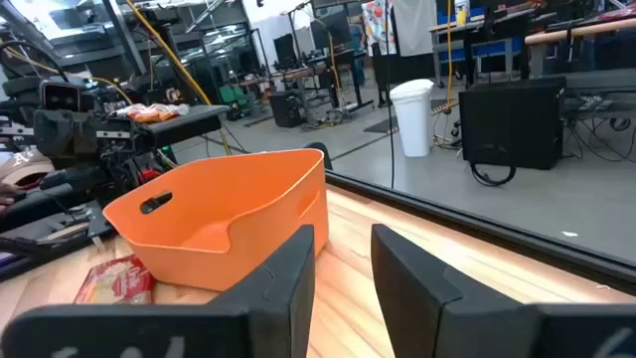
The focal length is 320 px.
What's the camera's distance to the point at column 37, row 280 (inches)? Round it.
Around 21 in.

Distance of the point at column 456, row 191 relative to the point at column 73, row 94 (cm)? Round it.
Approximately 210 cm.

